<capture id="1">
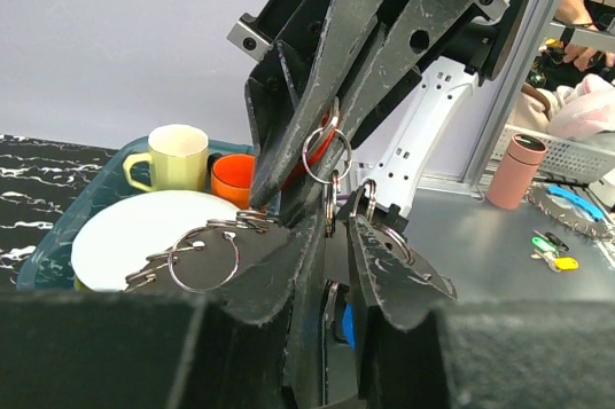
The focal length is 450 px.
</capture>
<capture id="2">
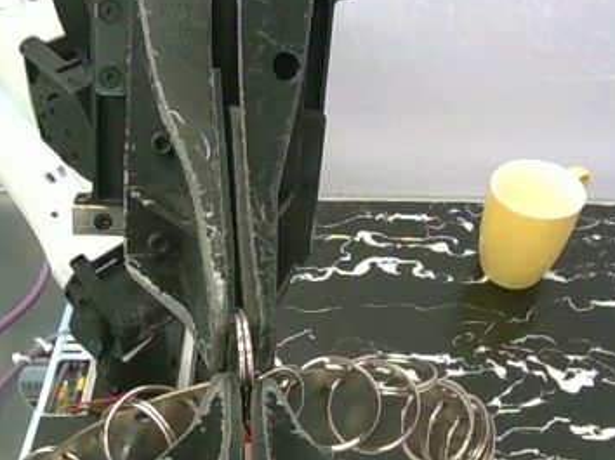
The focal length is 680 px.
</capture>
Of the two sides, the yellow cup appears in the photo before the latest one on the left.
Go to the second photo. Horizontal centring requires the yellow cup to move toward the left.
